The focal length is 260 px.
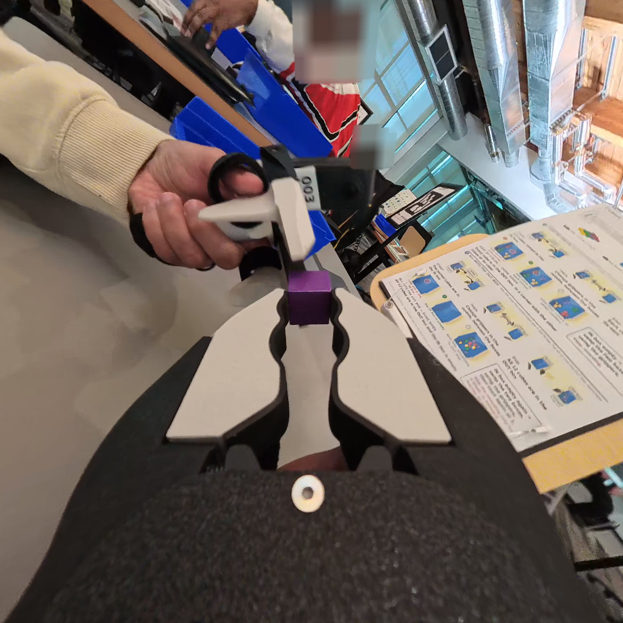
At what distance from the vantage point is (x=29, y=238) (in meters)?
0.222

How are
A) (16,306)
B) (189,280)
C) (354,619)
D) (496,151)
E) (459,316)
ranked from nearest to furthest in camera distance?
(354,619)
(16,306)
(189,280)
(459,316)
(496,151)

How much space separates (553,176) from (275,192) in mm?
5516

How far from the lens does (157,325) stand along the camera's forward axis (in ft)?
0.849

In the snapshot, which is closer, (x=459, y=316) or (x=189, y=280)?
(x=189, y=280)

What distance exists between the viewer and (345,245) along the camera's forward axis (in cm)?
177.1

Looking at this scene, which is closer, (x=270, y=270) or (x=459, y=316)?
(x=270, y=270)

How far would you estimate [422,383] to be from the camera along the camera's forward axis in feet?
0.252

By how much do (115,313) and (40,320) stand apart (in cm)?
4.9

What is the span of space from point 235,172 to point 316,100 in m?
0.947

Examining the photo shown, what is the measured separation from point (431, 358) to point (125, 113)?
291 millimetres

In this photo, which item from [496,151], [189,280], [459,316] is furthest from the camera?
[496,151]

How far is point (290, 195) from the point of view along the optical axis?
141 millimetres

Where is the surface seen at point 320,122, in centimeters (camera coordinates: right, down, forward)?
(3.4, -67.7, 94.3)

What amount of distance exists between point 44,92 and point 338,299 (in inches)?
10.52

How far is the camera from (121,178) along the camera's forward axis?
21.1 cm

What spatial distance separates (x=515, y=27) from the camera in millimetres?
3074

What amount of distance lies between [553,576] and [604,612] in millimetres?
4926

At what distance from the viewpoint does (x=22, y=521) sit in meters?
0.136

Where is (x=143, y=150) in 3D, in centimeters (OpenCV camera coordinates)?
(-13.3, -12.8, 20.9)

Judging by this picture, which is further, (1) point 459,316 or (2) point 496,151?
(2) point 496,151

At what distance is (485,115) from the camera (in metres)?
4.501

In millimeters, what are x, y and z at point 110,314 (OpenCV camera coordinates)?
(-177, 3, 232)
